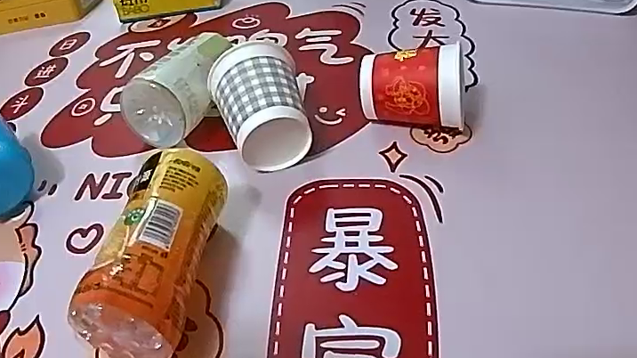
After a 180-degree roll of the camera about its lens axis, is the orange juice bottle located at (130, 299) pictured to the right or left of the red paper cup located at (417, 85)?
Right.
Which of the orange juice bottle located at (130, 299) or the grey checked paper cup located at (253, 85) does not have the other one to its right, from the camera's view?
The grey checked paper cup.
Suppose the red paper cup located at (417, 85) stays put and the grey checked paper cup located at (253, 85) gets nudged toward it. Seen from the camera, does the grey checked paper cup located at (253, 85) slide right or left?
Right.
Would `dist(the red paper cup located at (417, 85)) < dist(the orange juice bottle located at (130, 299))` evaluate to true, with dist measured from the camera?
No.
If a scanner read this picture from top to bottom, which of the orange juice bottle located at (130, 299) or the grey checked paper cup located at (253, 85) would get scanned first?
The grey checked paper cup.
